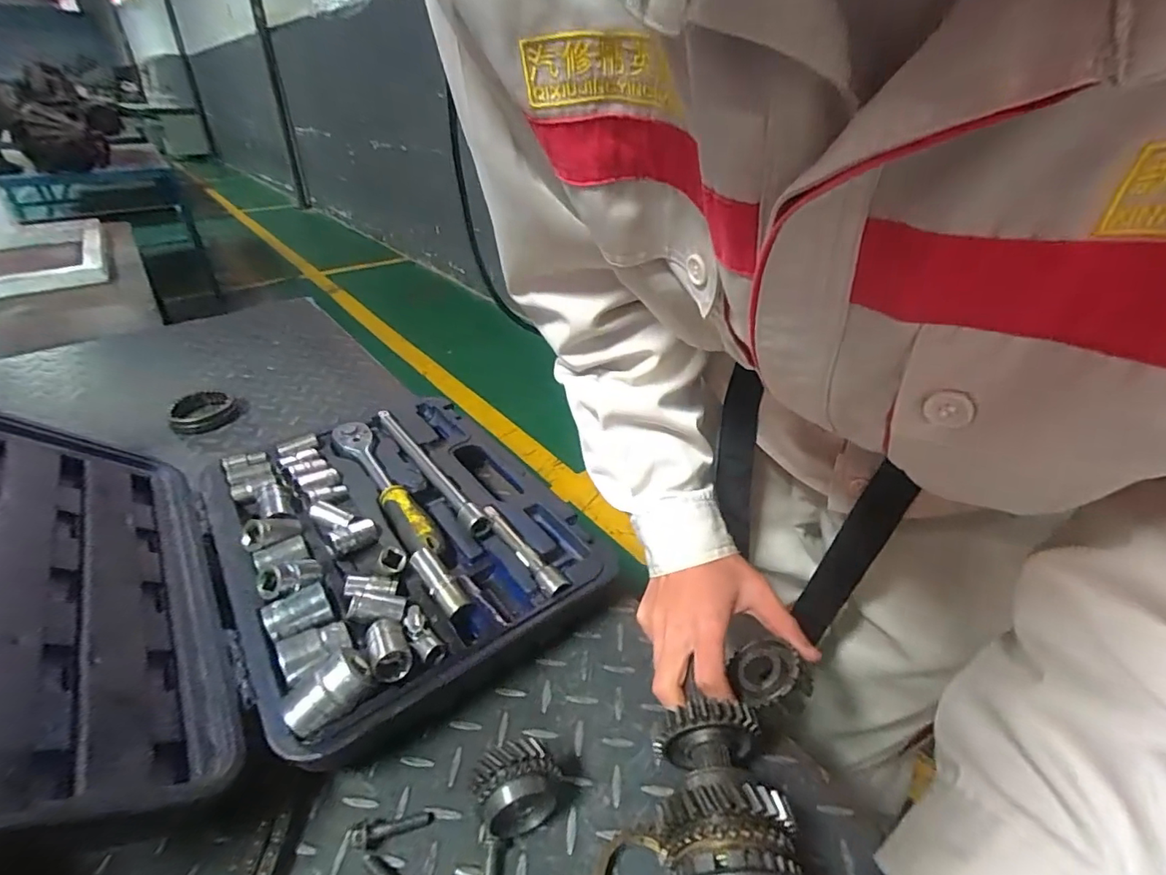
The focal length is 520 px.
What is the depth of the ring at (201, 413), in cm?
66.3
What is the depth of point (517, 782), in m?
0.303
